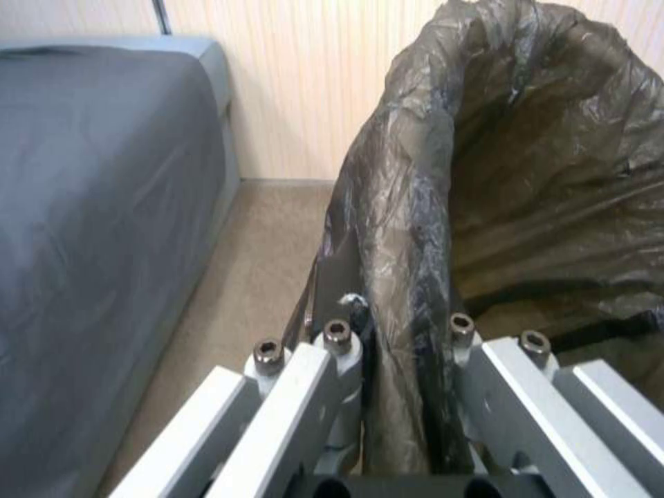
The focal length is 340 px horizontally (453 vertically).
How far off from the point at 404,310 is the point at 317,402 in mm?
38

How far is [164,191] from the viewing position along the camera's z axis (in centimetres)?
50.6

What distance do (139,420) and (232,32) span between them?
593 millimetres

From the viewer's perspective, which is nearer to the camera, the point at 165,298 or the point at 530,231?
the point at 530,231

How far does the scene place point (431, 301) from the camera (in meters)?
0.105

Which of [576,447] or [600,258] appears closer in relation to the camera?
[576,447]

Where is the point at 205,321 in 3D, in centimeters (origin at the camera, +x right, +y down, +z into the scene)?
(-23.7, 9.8, 64.3)

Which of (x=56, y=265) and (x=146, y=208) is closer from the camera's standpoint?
(x=56, y=265)

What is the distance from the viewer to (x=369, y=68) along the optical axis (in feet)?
2.421

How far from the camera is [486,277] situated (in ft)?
0.723

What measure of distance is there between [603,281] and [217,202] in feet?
2.144

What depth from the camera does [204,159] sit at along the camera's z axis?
2.046 feet

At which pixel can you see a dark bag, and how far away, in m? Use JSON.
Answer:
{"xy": [415, 229], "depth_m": 0.112}

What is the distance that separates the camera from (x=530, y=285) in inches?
8.47

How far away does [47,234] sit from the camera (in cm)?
34.0

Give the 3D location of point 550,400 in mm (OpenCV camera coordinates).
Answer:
(49, 25, 76)

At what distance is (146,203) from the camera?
467 mm

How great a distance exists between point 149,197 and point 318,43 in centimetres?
43.5
